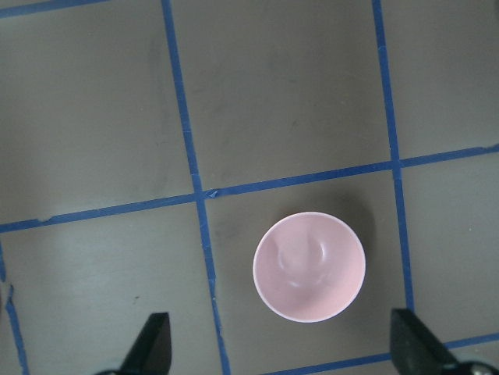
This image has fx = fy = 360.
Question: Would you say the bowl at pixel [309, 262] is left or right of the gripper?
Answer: The bowl at pixel [309, 262] is positioned to the gripper's right.

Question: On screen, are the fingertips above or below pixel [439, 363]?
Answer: In the photo, the fingertips are above pixel [439, 363].

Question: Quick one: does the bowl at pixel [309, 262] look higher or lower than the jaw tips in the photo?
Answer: In the photo, the bowl at pixel [309, 262] appears higher than the jaw tips.

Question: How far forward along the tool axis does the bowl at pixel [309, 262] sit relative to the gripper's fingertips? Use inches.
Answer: In the gripper's forward direction, the gap from the tips to the bowl at pixel [309, 262] measures 10.5 inches.

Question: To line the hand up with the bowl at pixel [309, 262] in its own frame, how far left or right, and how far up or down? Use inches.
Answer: In the end effector's frame, pointing the fingers straight at the bowl at pixel [309, 262] calls for a shift of 2.1 inches right and 2.2 inches down.

